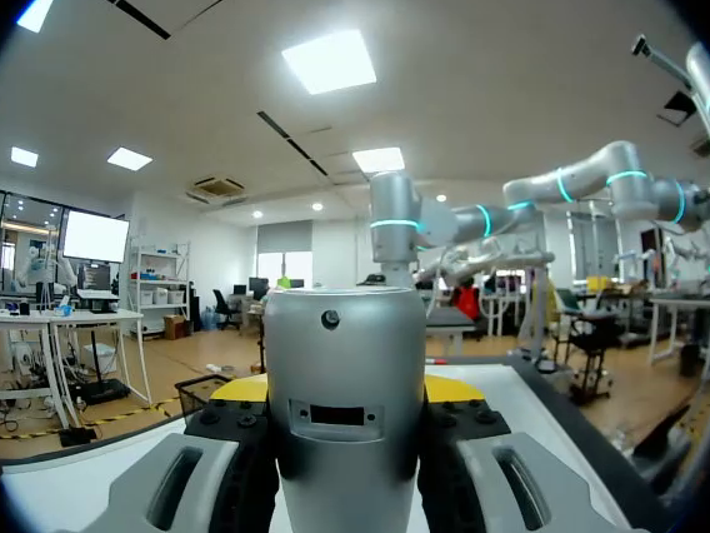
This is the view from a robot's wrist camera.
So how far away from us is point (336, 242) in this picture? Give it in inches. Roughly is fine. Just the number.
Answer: 221
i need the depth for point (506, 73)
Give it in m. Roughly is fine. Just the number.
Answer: 1.48
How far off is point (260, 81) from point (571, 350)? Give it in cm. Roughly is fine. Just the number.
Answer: 446
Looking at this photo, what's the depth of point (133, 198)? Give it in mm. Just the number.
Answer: 3383
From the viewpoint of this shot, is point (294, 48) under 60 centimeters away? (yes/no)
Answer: no
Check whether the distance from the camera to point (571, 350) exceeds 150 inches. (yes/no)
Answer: no
